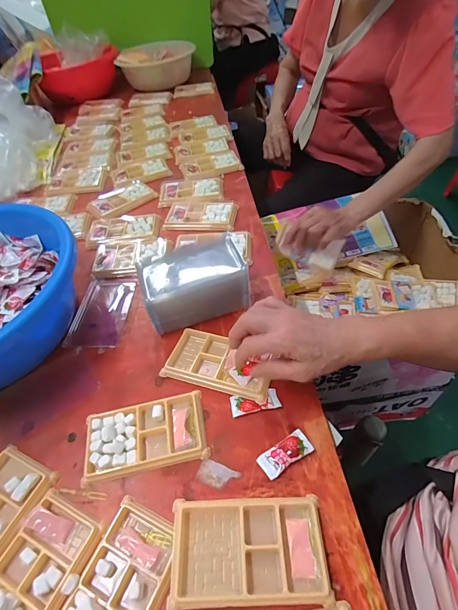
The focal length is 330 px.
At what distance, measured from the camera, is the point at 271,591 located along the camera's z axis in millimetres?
279

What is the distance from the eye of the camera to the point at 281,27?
203.5cm

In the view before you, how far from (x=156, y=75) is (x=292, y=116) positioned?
0.52 metres

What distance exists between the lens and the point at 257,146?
49.66 inches

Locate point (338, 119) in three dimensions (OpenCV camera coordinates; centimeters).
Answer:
(28.8, -48.8, 87.3)

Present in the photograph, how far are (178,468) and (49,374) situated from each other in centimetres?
23.2

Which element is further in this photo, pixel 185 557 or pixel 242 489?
pixel 242 489

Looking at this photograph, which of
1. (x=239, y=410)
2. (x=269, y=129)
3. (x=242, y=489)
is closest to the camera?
(x=242, y=489)

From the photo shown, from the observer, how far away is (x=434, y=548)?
0.28m

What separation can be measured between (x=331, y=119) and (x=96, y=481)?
0.95 m

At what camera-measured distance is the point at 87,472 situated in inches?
13.94

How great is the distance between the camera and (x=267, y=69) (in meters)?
1.90

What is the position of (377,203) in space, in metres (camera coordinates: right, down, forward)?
(0.315, -0.215, 0.705)

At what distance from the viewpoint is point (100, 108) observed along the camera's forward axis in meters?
1.09

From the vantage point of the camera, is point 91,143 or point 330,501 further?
point 91,143

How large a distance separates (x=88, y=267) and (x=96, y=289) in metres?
0.07

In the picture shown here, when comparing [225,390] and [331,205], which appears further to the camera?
[331,205]

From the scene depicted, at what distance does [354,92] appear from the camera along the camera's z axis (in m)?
0.79

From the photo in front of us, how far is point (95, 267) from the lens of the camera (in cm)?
58.8

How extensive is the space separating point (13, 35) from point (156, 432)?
1.88m

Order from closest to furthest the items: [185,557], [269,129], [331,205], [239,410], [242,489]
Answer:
[185,557], [242,489], [239,410], [331,205], [269,129]

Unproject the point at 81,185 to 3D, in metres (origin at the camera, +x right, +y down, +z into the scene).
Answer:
(-0.342, -0.277, 0.772)

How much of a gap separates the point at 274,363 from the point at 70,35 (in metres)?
1.38
